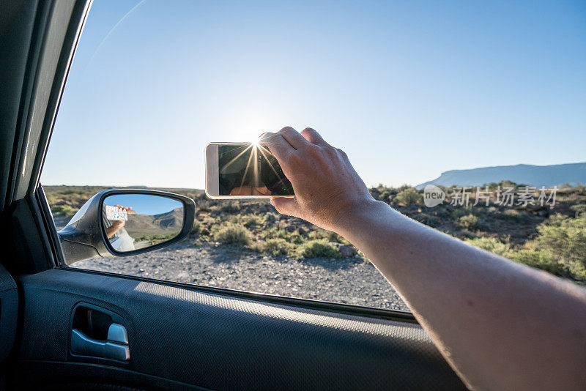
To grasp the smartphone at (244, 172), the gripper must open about 73 mm.
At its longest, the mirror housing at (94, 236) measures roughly 235 mm.
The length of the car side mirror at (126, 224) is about 244 mm.
